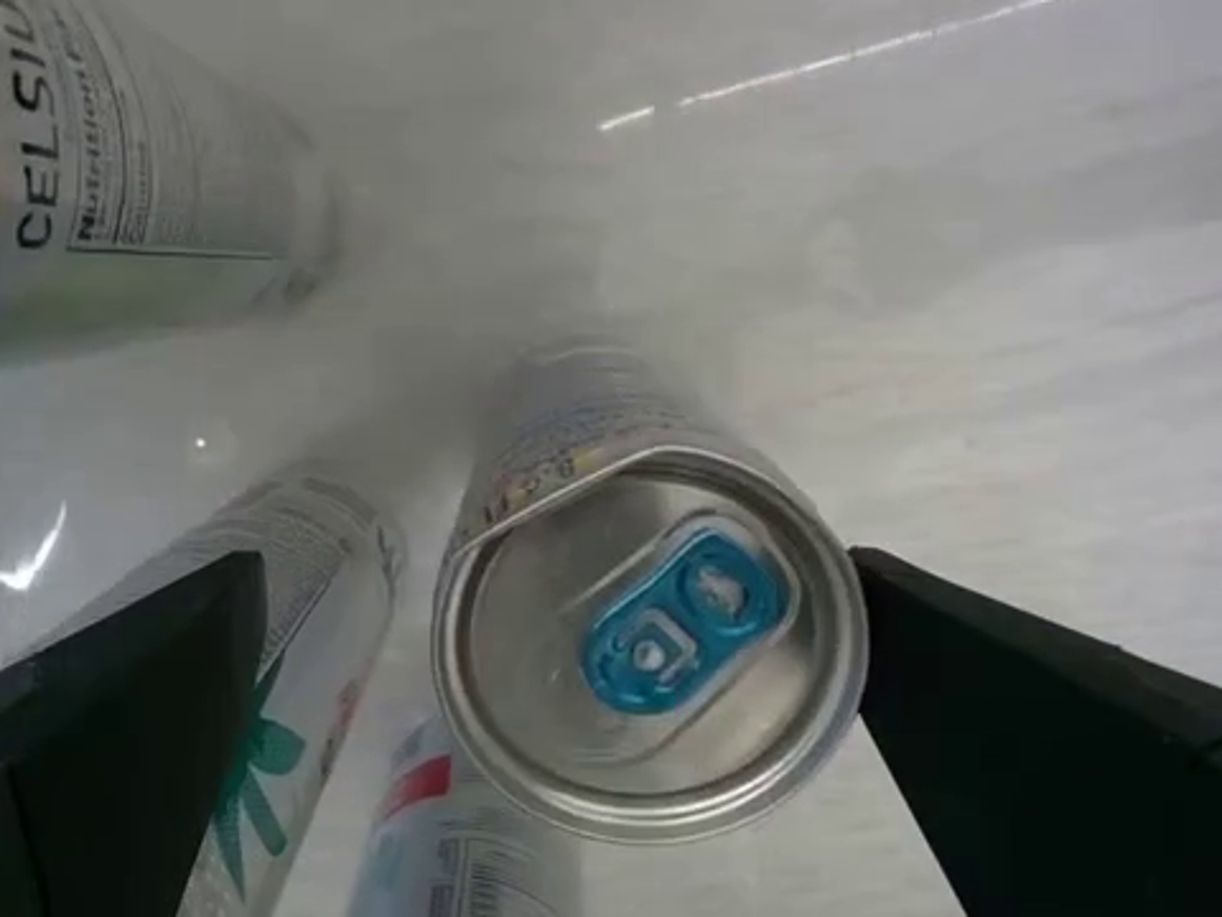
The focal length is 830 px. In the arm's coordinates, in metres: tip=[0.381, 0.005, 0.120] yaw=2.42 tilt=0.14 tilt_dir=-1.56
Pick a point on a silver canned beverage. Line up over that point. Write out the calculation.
Silver canned beverage: at (653, 638)
Going straight down, the gripper lands at: (572, 598)
Offset right in the picture ≈ 0.009 m
Offset up in the picture ≈ 0.000 m
Picture right, in the arm's axes = (cos(yaw), sin(yaw)) = (cos(2.42), sin(2.42)) = (-0.751, 0.661)
Picture up, in the arm's axes = (-sin(yaw), cos(yaw)) = (-0.661, -0.751)
Move = offset right × picture right + offset up × picture up = 0.009 × (-0.751, 0.661) + 0.000 × (-0.661, -0.751) = (-0.007, 0.006) m
New position = tip + move = (0.381, 0.005) + (-0.007, 0.006) = (0.374, 0.011) m
Distance to move = √((-0.007)² + 0.006²) = 0.009 m
Lined up already (within 0.02 m)? 0.009 < 0.02, so yes
